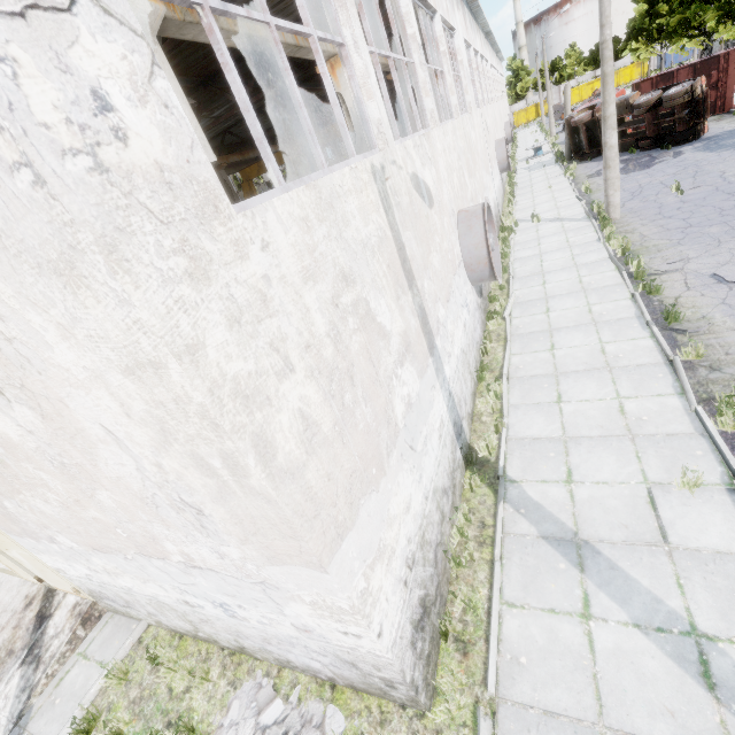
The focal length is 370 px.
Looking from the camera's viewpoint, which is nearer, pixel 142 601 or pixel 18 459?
pixel 18 459

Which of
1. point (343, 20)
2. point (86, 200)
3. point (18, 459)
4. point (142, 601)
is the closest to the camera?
point (86, 200)

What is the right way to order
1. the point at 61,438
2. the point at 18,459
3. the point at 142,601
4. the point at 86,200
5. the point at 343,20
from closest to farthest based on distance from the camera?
the point at 86,200 < the point at 61,438 < the point at 18,459 < the point at 343,20 < the point at 142,601

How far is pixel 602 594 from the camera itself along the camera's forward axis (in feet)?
14.8

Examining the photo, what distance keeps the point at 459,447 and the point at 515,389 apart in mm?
2406

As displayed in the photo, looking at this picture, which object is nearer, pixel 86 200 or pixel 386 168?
pixel 86 200

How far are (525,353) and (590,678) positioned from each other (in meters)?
6.63

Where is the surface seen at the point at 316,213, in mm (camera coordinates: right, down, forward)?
(-459, -1387, 3301)

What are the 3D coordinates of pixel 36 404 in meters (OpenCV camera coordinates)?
(-2.48, 0.28, 2.75)

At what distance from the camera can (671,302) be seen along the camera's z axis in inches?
347

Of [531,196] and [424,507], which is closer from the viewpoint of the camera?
[424,507]

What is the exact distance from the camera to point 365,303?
3971mm

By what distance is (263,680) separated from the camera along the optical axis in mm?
5086

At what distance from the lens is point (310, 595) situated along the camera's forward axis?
322 centimetres

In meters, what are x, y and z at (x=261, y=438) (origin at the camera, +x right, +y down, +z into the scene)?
(-0.69, 0.46, 2.37)

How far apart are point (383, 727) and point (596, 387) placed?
6.61 m

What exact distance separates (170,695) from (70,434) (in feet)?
16.3

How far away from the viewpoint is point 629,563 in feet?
15.4

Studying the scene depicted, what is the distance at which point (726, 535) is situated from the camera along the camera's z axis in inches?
179

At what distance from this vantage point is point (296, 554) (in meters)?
2.81

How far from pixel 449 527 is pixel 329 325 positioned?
4.00m

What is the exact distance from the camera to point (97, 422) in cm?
260

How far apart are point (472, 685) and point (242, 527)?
11.7 feet
